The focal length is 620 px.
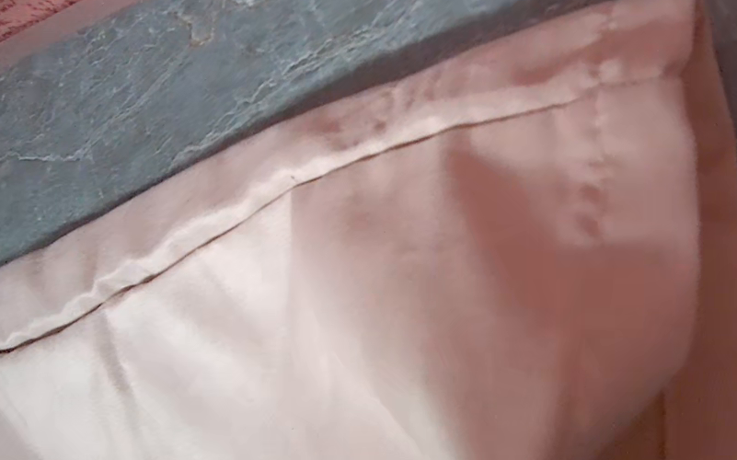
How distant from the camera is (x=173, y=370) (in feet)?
0.698

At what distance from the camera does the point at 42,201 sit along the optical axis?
12.23 inches

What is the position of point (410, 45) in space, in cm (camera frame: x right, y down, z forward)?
(1.5, -5.6, 19.8)

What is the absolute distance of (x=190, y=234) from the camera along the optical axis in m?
0.222

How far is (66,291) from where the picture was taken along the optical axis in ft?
0.854

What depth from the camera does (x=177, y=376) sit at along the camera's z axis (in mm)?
210

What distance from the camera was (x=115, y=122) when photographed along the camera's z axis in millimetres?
289

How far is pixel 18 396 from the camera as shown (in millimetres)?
269

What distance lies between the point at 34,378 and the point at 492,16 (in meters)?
0.211

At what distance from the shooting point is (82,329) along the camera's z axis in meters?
0.250

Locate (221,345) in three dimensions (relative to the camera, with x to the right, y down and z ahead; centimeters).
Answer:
(-4.2, 3.2, 20.1)

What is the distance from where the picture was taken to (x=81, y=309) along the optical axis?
0.837 ft

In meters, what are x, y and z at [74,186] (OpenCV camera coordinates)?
(-0.123, -0.019, 0.298)
